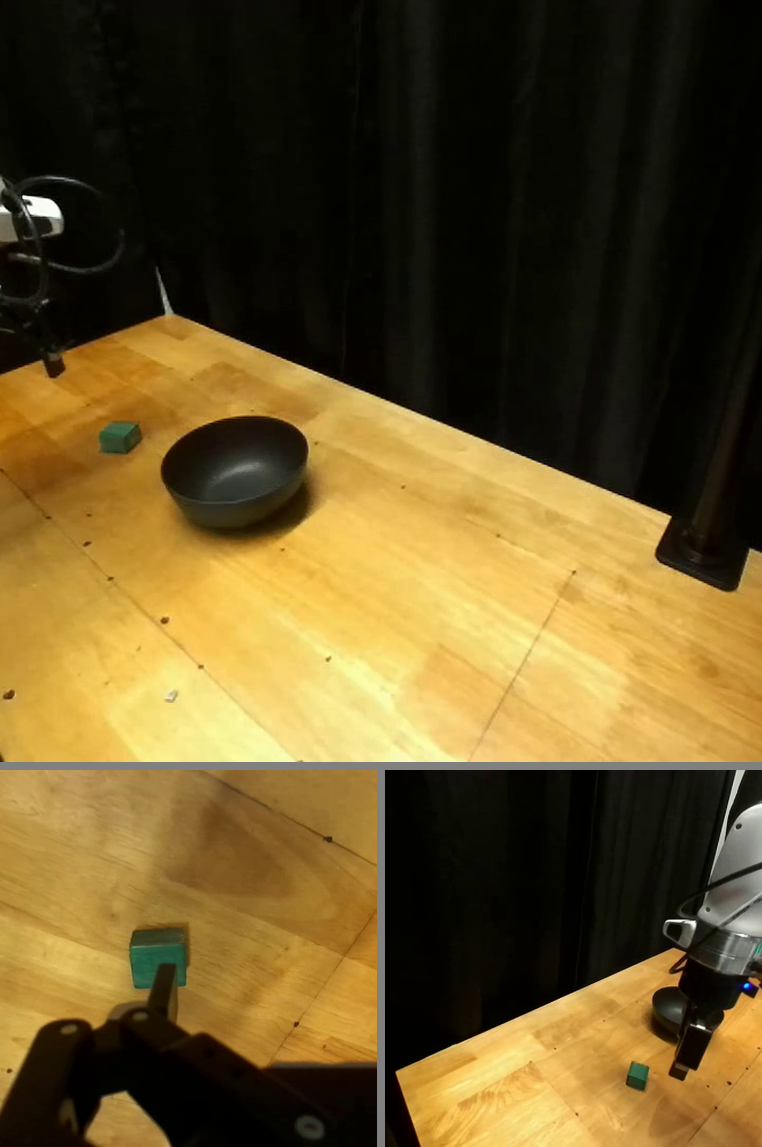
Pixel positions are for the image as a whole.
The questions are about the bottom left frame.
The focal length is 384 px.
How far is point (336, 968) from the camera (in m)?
0.319
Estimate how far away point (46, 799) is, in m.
0.249
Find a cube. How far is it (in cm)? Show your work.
Position in the image: (145, 962)
Edge pixels: (130, 958), (188, 955)
Apparent span = √((188 − 130)² + (958 − 955)²) = 58 px
True span ≈ 4.2 cm
Distance from the camera = focal length × true span ÷ apparent span = 384 × 4.2 ÷ 58 = 27.8 cm
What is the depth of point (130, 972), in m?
0.308
